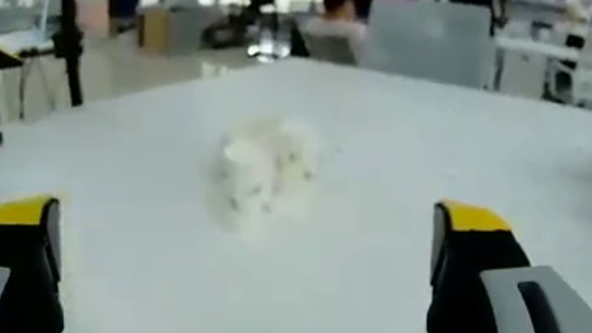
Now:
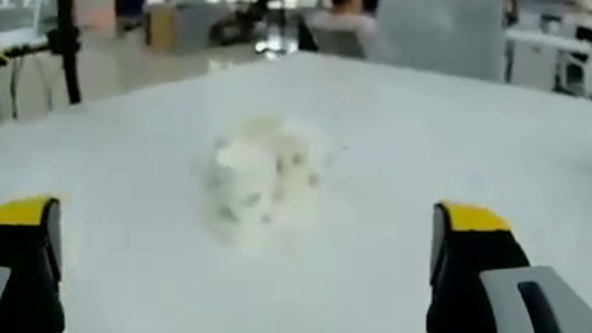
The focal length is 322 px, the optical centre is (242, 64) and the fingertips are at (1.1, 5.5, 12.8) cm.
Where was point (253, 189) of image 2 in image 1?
[254, 184]
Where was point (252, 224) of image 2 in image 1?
[251, 221]
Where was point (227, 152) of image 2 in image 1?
[231, 148]
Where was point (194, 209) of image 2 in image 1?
[193, 207]
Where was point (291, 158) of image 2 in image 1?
[287, 156]
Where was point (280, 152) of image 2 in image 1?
[278, 151]
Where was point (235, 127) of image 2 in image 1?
[237, 128]
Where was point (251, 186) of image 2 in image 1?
[252, 180]
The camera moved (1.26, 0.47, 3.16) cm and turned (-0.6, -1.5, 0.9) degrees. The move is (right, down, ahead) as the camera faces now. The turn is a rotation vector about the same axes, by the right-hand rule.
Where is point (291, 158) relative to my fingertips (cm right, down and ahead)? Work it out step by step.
Match in image 1: (287, 156)
Lens distortion: small
Without the rotation = (287, 156) rotated by (0.6, 1.5, -0.9) degrees = (297, 152)
Parallax in x = 297 - 291 = 6 px, too small to triangulate
Estimated depth ≈ 29.6 cm
Right of the camera ≈ 4.7 cm
Down from the camera ≈ 9.0 cm
Offset = (right, down, depth) - fingertips = (4.7, 9.0, 29.6) - (1.1, 5.5, 12.8) = (3.6, 3.5, 16.8) cm
Between the fingers? no
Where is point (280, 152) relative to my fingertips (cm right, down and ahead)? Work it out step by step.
Match in image 1: (278, 151)
Lens distortion: small
Without the rotation = (278, 151) rotated by (0.6, 1.5, -0.9) degrees = (288, 147)
Parallax in x = 288 - 280 = 8 px, too small to triangulate
Estimated depth ≈ 29.4 cm
Right of the camera ≈ 3.6 cm
Down from the camera ≈ 8.3 cm
Offset = (right, down, depth) - fingertips = (3.6, 8.3, 29.4) - (1.1, 5.5, 12.8) = (2.5, 2.8, 16.6) cm
Between the fingers? no
